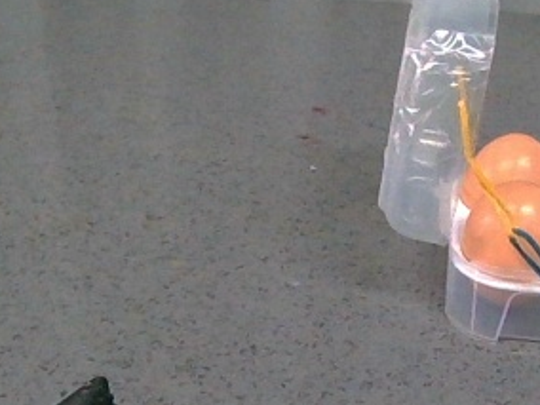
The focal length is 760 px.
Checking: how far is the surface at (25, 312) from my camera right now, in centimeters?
33.2 centimeters
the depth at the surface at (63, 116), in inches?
20.1 inches
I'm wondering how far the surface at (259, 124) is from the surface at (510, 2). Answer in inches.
14.6 inches
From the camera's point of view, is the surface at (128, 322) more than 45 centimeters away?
No
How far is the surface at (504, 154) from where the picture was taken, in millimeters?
331 millimeters
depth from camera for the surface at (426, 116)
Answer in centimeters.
26.6 centimeters
